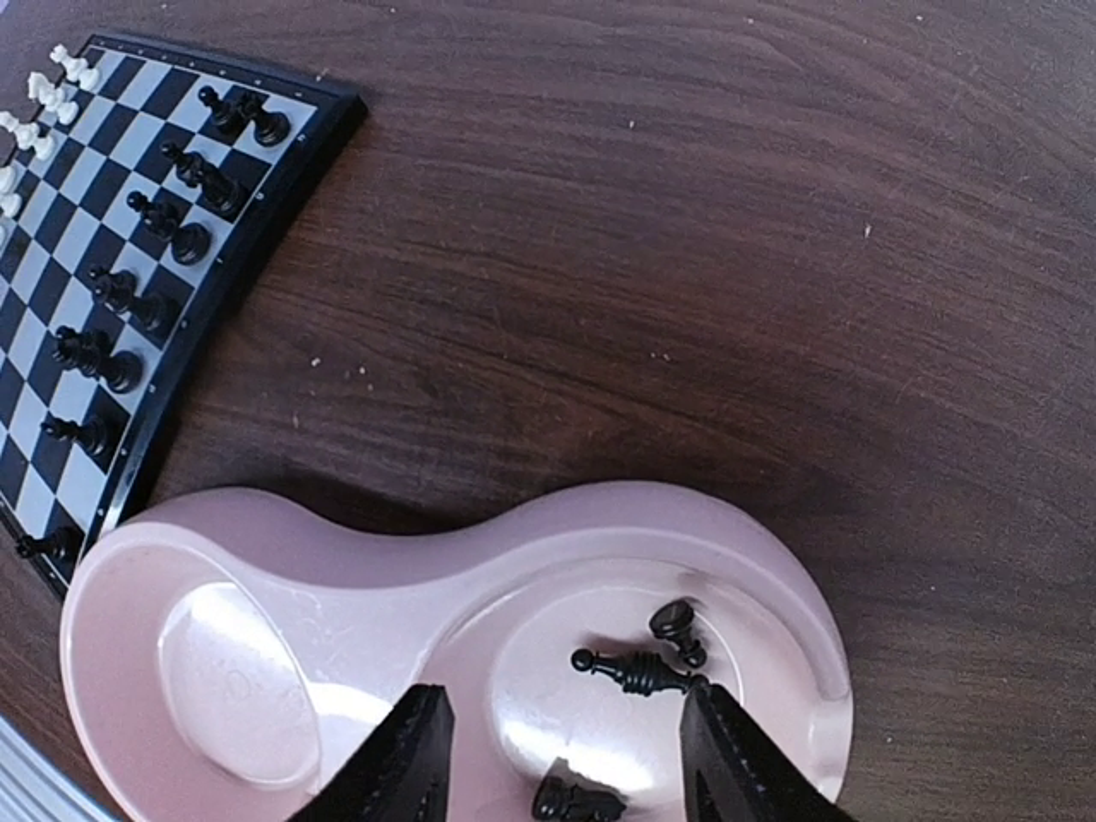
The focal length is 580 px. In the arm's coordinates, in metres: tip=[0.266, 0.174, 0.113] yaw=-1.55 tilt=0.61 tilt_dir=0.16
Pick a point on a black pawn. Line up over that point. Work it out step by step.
Black pawn: at (672, 624)
Spot straight below the gripper: (596, 621)
Error right in the picture ≈ 0.025 m
Error up in the picture ≈ -0.001 m
Picture right, in the arm's axes = (cos(yaw), sin(yaw)) = (cos(-1.55), sin(-1.55)) = (0.021, -1.000)
Picture up, in the arm's axes = (-sin(yaw), cos(yaw)) = (1.000, 0.021)
Move = error right × picture right + error up × picture up = 0.025 × (0.021, -1.000) + (-0.001) × (1.000, 0.021) = (0.000, -0.025) m
Target = tip + move = (0.266, 0.174) + (0.000, -0.025) = (0.266, 0.149) m
Length of the move = √(0.000² + (-0.025)²) = 0.025 m
Lined up already (within 0.02 m)? 0.025 ≥ 0.02, so no
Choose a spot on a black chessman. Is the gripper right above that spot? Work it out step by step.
Black chessman: at (557, 800)
Spot straight below the gripper: (596, 621)
Error right in the picture ≈ -0.014 m
Error up in the picture ≈ -0.066 m
Picture right, in the arm's axes = (cos(yaw), sin(yaw)) = (cos(-1.55), sin(-1.55)) = (0.021, -1.000)
Picture up, in the arm's axes = (-sin(yaw), cos(yaw)) = (1.000, 0.021)
Move = error right × picture right + error up × picture up = -0.014 × (0.021, -1.000) + (-0.066) × (1.000, 0.021) = (-0.066, 0.013) m
Target = tip + move = (0.266, 0.174) + (-0.066, 0.013) = (0.200, 0.187) m
Length of the move = √((-0.066)² + 0.013²) = 0.067 m
Lined up (within 0.02 m)? 0.067 ≥ 0.02, so no
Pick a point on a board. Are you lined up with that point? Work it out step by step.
Board: at (74, 223)
Spot straight below the gripper: (596, 621)
Error right in the picture ≈ -0.271 m
Error up in the picture ≈ 0.183 m
Picture right, in the arm's axes = (cos(yaw), sin(yaw)) = (cos(-1.55), sin(-1.55)) = (0.021, -1.000)
Picture up, in the arm's axes = (-sin(yaw), cos(yaw)) = (1.000, 0.021)
Move = error right × picture right + error up × picture up = -0.271 × (0.021, -1.000) + 0.183 × (1.000, 0.021) = (0.177, 0.275) m
Target = tip + move = (0.266, 0.174) + (0.177, 0.275) = (0.443, 0.449) m
Length of the move = √(0.177² + 0.275²) = 0.327 m
Lined up (within 0.02 m)? 0.327 ≥ 0.02, so no
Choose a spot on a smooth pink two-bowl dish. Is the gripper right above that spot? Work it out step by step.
Smooth pink two-bowl dish: at (245, 634)
Spot straight below the gripper: (596, 621)
Error right in the picture ≈ -0.136 m
Error up in the picture ≈ -0.012 m
Picture right, in the arm's axes = (cos(yaw), sin(yaw)) = (cos(-1.55), sin(-1.55)) = (0.021, -1.000)
Picture up, in the arm's axes = (-sin(yaw), cos(yaw)) = (1.000, 0.021)
Move = error right × picture right + error up × picture up = -0.136 × (0.021, -1.000) + (-0.012) × (1.000, 0.021) = (-0.015, 0.136) m
Target = tip + move = (0.266, 0.174) + (-0.015, 0.136) = (0.251, 0.310) m
Length of the move = √((-0.015)² + 0.136²) = 0.137 m
Lined up (within 0.02 m)? 0.137 ≥ 0.02, so no
